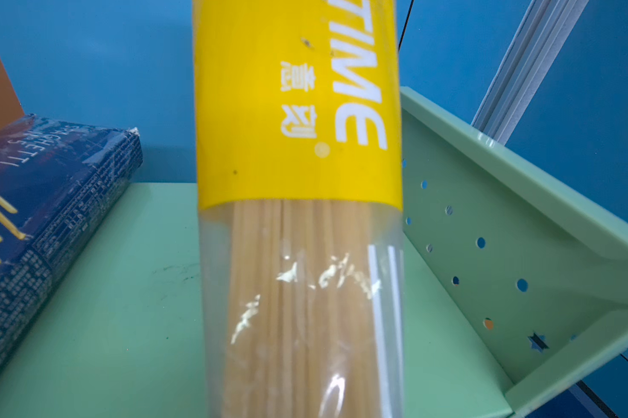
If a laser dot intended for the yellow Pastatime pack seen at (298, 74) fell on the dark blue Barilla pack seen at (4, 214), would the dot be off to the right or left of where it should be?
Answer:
Left.
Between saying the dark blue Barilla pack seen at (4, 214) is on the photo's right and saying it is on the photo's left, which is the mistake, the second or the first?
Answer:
The first.
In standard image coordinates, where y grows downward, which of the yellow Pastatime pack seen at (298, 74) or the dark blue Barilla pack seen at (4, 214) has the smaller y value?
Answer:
The yellow Pastatime pack.
